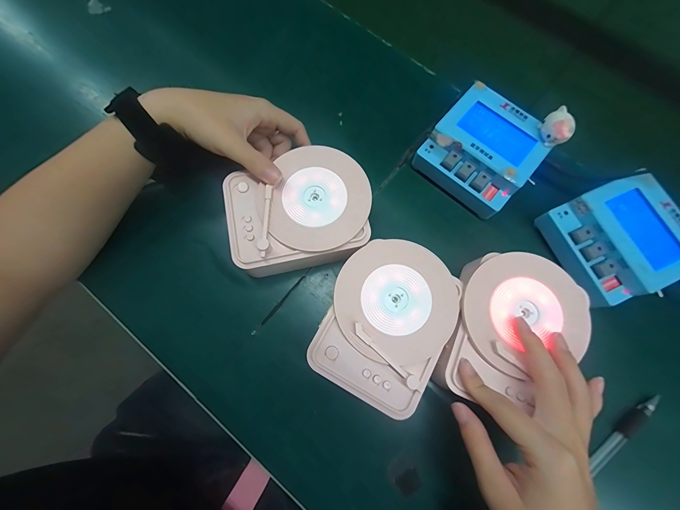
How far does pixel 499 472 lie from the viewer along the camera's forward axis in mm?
193

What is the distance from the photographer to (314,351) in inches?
9.25

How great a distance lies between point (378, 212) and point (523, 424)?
23.6 centimetres

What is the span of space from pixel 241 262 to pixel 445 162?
0.22m

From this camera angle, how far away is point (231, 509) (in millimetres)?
311

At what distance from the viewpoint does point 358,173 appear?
27.4 cm

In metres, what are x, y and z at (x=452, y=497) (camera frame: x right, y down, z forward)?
(0.094, 0.201, 0.241)

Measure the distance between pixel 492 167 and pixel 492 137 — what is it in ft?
0.12

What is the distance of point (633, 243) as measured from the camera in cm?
26.1

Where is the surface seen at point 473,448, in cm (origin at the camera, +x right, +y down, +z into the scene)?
(9.5, 13.8, 20.7)

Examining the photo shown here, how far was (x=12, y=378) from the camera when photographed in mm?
286

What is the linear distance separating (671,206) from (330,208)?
0.31 m

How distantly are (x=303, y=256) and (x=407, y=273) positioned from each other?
0.301 feet

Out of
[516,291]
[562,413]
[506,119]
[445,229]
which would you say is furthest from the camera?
[445,229]

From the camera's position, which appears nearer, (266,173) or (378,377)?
(378,377)

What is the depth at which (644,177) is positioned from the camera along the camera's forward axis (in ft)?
0.88

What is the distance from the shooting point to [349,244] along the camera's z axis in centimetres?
25.9

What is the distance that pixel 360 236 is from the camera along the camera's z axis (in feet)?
0.85

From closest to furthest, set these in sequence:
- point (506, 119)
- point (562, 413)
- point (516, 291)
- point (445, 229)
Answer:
point (562, 413) < point (516, 291) < point (506, 119) < point (445, 229)

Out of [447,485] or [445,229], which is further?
[445,229]

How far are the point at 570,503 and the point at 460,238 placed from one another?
238 millimetres

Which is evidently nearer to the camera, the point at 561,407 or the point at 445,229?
the point at 561,407

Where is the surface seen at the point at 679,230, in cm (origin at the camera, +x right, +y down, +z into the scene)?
(30.5, -2.2, 26.1)
